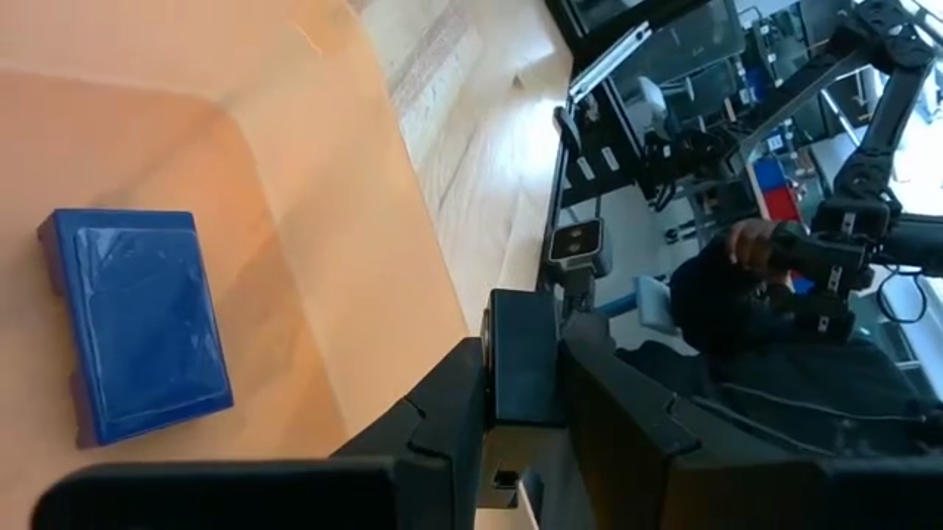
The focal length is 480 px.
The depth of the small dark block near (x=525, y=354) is 99 millimeters.
